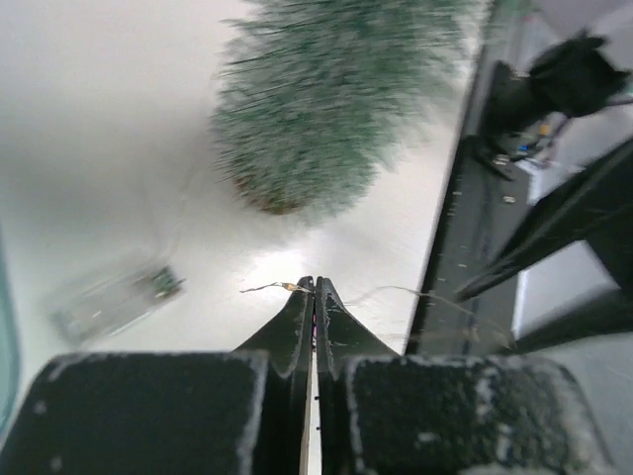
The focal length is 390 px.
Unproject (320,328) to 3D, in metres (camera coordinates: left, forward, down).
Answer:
(0.000, 0.096, 0.022)

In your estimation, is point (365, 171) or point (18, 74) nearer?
point (365, 171)

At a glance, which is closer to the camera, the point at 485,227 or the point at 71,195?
the point at 71,195

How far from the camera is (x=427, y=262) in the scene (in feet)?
1.380

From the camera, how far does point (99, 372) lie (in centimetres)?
3.3

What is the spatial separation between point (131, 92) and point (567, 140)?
0.626m

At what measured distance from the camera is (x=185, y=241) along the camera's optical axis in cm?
31.5

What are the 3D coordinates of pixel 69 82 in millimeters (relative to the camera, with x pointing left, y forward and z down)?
(203, 310, -128)

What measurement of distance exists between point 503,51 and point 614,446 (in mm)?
558

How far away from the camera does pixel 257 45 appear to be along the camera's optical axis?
0.671ft

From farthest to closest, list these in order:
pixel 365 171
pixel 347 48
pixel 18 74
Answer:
pixel 18 74 → pixel 365 171 → pixel 347 48

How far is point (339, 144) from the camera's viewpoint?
23.5cm

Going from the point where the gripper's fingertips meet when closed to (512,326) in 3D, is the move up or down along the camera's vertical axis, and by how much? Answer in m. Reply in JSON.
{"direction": "down", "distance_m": 0.082}

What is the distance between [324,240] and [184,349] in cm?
15.7

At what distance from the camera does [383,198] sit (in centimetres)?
41.8

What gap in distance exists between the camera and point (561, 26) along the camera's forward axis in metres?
0.697

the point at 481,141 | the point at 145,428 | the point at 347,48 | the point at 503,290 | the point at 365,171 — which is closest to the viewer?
the point at 145,428

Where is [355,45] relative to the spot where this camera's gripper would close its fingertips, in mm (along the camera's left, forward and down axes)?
(-18, 24, -106)

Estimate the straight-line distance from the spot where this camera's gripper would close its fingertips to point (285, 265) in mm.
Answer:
200

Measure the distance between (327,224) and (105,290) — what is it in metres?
0.199

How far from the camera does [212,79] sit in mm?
367

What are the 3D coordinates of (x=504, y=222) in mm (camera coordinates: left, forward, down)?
(-234, 487, -23)

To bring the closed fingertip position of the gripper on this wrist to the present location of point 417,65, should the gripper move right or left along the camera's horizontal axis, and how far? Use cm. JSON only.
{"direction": "right", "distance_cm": 4.8}

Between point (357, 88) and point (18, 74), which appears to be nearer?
point (357, 88)

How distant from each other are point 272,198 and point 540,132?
1.509 ft

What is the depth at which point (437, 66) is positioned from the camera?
18.5 cm

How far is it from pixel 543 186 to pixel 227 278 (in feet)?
1.530
